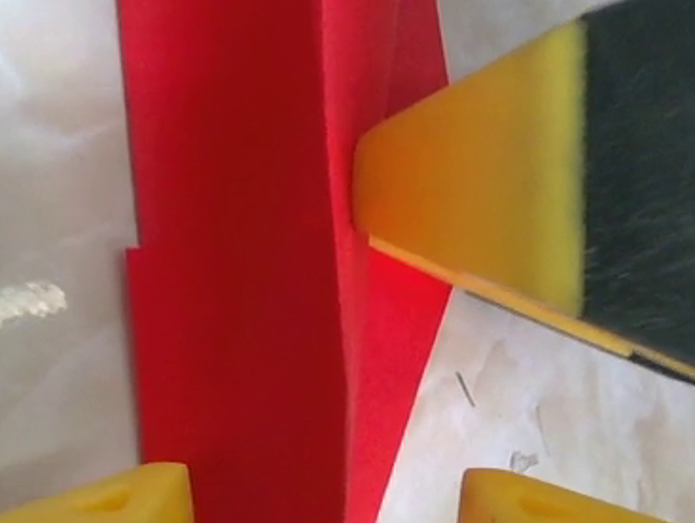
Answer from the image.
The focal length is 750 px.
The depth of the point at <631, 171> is 7.8 cm.
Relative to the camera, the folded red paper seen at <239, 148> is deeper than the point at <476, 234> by 2.7 cm.
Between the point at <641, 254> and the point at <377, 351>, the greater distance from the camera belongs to the point at <377, 351>.
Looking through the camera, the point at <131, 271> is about 11.2 cm away.
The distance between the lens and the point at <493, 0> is 21.0 cm.
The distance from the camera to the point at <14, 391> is 9.7 cm.
